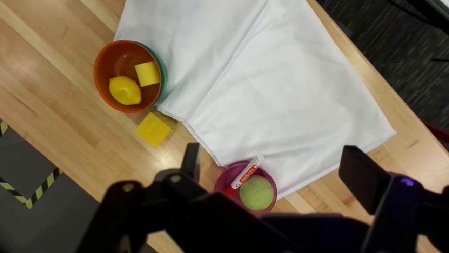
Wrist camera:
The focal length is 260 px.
A person stands across from the camera looking straight at it. To that person, is the green ball on the left or right side of the lemon?
=> Left
In photo terms, if a rope tied to the lemon is pulled leftwards, does the lemon move toward the centre or away from the centre?
=> Away from the centre
Of right or left, which half of the picture lacks the part of the orange bowl at column 119, row 61?
=> Right
Which way, left or right, should the view swing so the shot moves off the green ball and onto the yellow block at column 153, row 130?
=> Left
